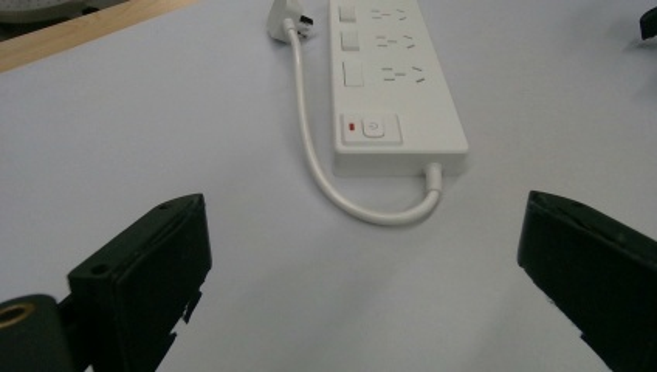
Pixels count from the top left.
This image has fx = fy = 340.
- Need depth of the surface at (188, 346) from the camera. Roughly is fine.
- I'd estimate 0.16 metres.
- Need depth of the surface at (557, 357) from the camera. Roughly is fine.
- I'd estimate 0.17 metres.
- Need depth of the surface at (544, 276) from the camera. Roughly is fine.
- I'd estimate 0.08 metres.
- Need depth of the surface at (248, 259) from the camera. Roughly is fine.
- I'd estimate 0.19 metres.
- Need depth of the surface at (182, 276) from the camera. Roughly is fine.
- I'd estimate 0.08 metres.
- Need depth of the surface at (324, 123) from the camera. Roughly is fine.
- I'd estimate 0.26 metres.
